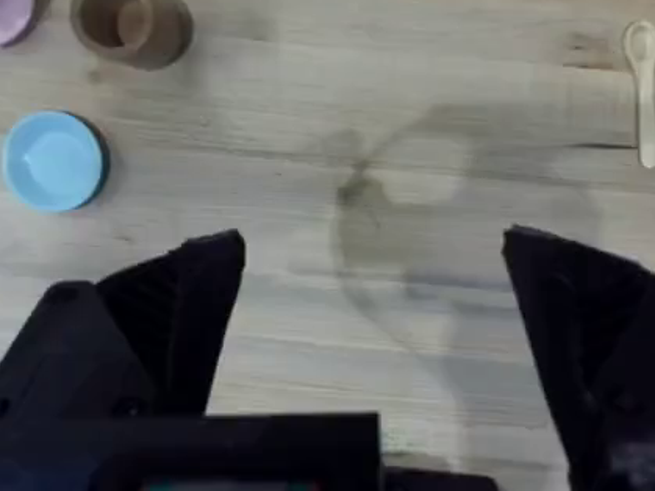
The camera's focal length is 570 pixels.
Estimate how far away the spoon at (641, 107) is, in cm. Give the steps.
Actual span ≈ 10.9 cm
Edges: (641, 21), (641, 163)
Span in pixels = 163 − 21 = 142 px
Distance from the camera = focal length × actual span ÷ span in pixels = 570 × 10.9 ÷ 142 = 43.8 cm
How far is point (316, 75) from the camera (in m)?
0.444
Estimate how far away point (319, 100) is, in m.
0.446
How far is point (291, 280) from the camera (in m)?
0.459
